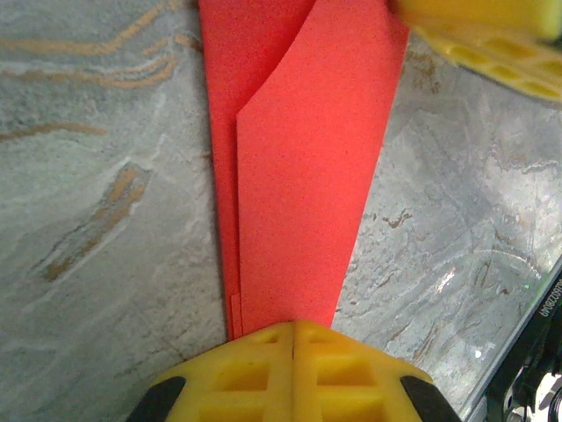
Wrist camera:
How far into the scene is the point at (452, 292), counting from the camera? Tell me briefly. Measured from the camera, the point at (452, 292) is 156 millimeters away.
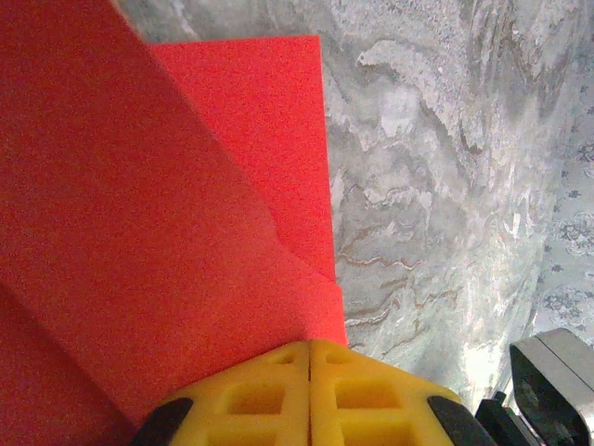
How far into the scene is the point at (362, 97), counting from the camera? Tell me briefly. Measured from the camera, the point at (362, 97) is 95 millimeters away.
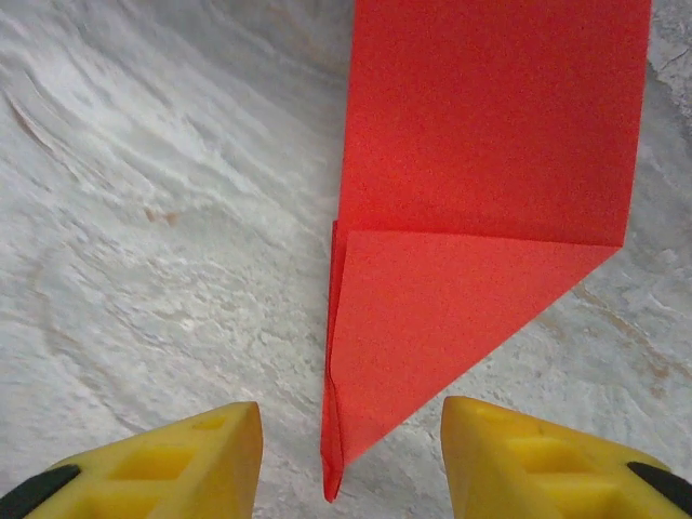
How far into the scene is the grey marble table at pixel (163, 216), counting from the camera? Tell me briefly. Measured from the camera, the grey marble table at pixel (163, 216) is 150 millimeters away.
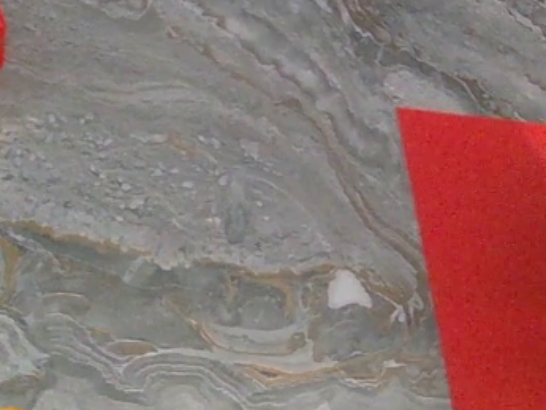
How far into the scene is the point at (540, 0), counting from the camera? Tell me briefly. Measured from the camera, the point at (540, 0) is 404 millimeters away.
